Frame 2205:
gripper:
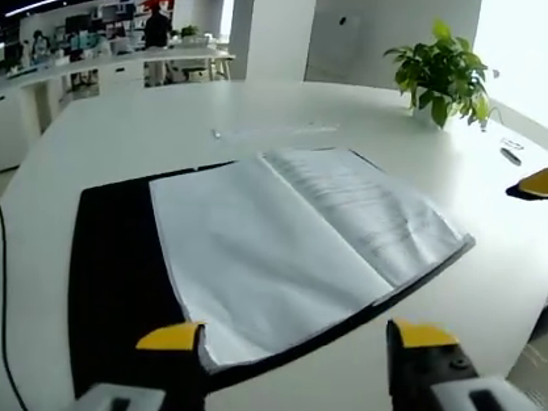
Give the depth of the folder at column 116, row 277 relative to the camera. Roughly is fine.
About 24 cm.

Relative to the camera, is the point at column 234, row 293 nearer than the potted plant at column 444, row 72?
Yes

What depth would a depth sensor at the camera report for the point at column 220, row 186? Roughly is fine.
I'd estimate 37 cm.

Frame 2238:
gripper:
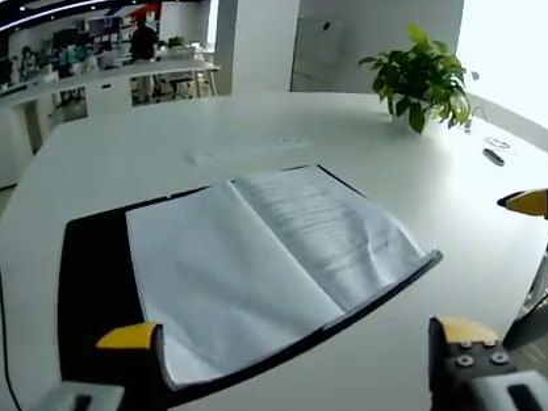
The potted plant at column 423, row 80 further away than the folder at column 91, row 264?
Yes

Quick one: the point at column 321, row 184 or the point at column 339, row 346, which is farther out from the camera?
Looks like the point at column 321, row 184.

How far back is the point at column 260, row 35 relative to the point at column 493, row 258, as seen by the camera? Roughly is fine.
It's 218 cm farther away.

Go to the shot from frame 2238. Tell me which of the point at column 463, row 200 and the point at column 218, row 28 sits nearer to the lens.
The closer one is the point at column 463, row 200.

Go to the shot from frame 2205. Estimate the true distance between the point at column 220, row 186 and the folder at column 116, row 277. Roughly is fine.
Just about 19 cm.

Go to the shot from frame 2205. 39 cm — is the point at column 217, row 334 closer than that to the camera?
Yes

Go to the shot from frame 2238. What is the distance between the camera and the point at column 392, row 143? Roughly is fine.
Depth: 74 cm.

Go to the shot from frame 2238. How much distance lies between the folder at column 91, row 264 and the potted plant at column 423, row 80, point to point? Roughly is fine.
Somewhere around 94 cm.

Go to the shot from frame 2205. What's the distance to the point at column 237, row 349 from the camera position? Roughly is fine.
19 cm or so.

